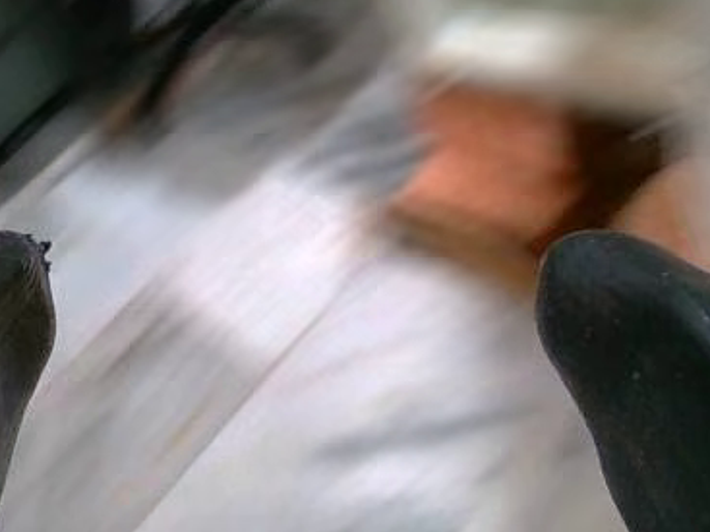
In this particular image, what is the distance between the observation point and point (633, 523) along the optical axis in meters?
0.091

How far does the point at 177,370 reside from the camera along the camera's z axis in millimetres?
1052

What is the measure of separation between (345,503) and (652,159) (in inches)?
19.08

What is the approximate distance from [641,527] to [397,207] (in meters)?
0.951

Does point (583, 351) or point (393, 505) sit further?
point (393, 505)

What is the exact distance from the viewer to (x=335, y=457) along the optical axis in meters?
0.897

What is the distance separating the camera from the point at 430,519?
838 mm

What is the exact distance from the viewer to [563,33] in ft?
2.703

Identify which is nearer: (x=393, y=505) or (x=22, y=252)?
(x=22, y=252)

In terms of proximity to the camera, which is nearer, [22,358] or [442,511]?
[22,358]

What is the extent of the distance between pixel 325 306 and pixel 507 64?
37.8cm

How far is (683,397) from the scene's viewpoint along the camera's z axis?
0.077 m

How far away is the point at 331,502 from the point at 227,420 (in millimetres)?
180

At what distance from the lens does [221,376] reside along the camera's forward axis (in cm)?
102.1

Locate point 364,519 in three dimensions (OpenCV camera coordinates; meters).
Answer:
(0.008, 0.267, 0.852)

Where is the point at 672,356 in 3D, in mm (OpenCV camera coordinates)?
(30, 8, 79)

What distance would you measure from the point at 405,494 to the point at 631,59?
1.638 feet

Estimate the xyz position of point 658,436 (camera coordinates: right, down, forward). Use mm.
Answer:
(29, 16, 81)

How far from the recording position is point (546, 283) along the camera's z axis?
0.102 metres

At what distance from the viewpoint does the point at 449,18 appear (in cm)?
88.6

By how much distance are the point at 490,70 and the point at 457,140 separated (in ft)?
0.462
